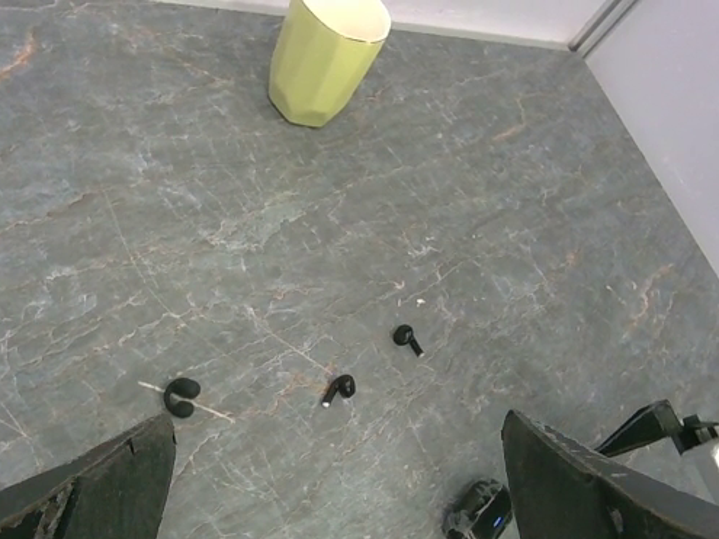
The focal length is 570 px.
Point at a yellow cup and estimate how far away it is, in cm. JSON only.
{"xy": [327, 58], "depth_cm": 46.4}
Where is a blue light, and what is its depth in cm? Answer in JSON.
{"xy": [498, 520], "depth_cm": 42.8}
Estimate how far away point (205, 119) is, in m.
0.50
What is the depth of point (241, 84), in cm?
53.5
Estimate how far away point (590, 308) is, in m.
0.62
